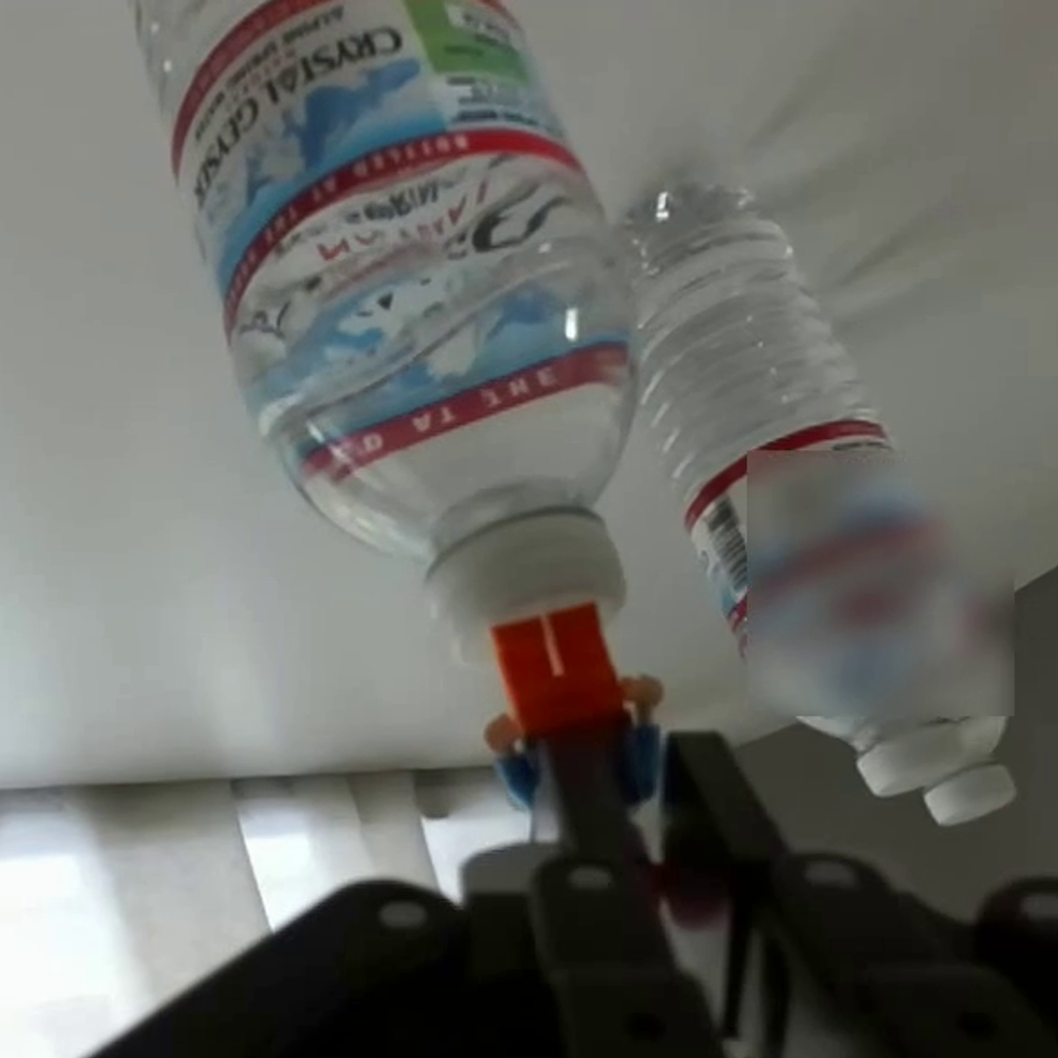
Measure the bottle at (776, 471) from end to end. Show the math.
True span ≈ 21.8 cm
Edge pixels: (632, 215), (972, 818)
Span in pixels = √((972 - 632)² + (818 - 215)²) = 692 px
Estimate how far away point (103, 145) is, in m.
0.341
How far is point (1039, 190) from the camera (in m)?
0.464
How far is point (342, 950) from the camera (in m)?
0.112
